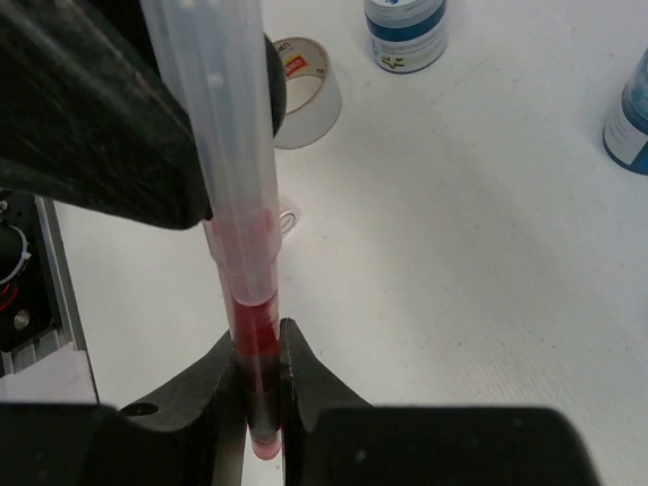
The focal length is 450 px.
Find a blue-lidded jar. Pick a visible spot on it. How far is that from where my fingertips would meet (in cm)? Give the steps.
Where the fingertips would meet: at (266, 328), depth ≈ 14.9 cm
Blue-lidded jar: at (407, 28), depth ≈ 34.1 cm
Ahead = object depth − fingertip depth = 34.1 − 14.9 = 19.2 cm
Right of the fingertips ≈ 10.0 cm
Down from the fingertips ≈ -21.0 cm
Distance = √(ahead² + right² + down²) = √(19.2² + 10.0² + (-21.0)²) = 30.2 cm
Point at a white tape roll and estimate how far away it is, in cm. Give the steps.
Location: (312, 118)
Edges: (308, 39), (308, 144)
Span in pixels = 144 − 39 = 105 px
True span ≈ 8.9 cm
Distance from the camera = focal length × true span / span in pixels = 450 × 8.9 / 105 = 38.1 cm
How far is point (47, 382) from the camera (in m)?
0.423
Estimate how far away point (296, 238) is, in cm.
37.8
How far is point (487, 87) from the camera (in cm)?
35.8
